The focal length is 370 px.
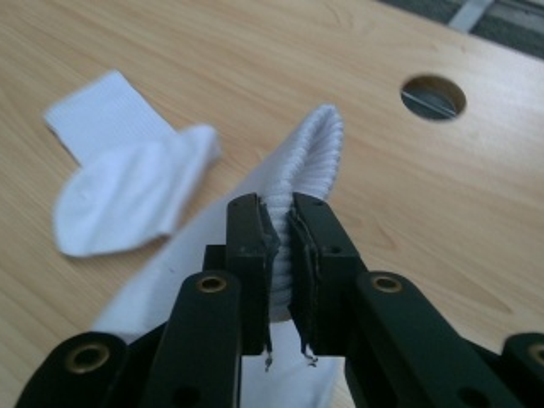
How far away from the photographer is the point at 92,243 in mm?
219

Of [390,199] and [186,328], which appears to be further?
[390,199]

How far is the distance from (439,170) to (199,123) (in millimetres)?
178

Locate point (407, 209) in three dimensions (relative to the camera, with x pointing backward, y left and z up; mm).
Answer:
(-255, -90, -4)

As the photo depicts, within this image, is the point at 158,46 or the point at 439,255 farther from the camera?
the point at 158,46

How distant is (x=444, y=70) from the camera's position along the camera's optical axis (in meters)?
0.313

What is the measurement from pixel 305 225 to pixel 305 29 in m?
0.289

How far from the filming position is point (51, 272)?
0.225m

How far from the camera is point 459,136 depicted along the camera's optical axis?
0.928 feet

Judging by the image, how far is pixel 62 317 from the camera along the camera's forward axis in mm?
214

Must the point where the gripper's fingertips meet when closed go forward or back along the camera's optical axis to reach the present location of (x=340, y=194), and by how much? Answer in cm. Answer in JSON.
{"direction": "forward", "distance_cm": 14.5}

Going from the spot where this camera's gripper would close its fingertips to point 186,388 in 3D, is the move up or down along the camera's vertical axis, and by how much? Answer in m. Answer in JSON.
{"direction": "down", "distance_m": 0.018}

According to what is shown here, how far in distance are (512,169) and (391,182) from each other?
0.086 metres

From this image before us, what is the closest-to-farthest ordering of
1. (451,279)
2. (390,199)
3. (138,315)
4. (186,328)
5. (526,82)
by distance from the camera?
(186,328) → (138,315) → (451,279) → (390,199) → (526,82)

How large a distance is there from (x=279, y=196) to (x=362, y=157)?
0.579ft

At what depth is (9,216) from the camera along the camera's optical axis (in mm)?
241

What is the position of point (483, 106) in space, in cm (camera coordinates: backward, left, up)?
(-29.7, -16.2, 7.5)

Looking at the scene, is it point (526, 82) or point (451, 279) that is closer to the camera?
point (451, 279)

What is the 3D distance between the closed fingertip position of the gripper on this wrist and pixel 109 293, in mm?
156

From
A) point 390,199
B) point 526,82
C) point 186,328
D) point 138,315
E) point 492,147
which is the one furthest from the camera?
point 526,82

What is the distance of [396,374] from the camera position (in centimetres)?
5.6

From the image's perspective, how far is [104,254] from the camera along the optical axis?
0.761ft

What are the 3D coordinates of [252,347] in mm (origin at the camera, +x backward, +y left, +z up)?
(-79, 4, -31)

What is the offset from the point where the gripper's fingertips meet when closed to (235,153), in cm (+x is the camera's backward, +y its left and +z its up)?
(-15.7, 2.7, 4.3)

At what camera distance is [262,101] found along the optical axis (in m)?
0.293

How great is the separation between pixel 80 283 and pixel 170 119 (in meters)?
0.136

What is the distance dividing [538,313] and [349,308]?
0.209 m
